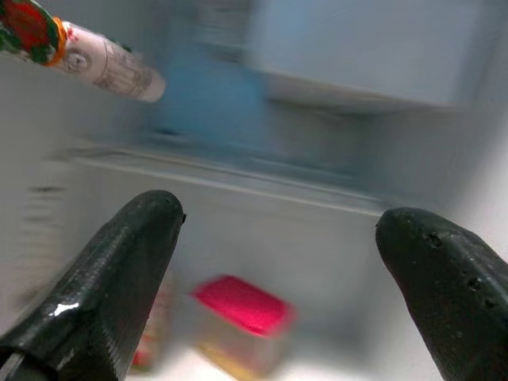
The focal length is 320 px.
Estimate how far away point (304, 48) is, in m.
0.267
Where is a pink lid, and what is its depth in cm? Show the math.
Pixel: (244, 305)
Endpoints: (203, 283), (283, 325)
Span in the image = sqrt((283 - 203)^2 + (325 - 283)^2) = 90 px
Physical span: about 9.6 cm
Depth = focal length * physical span / span in the image = 320 * 9.6 / 90 = 34.1 cm
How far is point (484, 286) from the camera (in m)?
0.061
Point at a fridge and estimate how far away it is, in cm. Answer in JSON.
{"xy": [366, 94], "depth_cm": 28.7}
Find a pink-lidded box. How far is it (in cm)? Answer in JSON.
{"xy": [246, 321], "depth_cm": 29.6}
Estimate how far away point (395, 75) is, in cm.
26.5
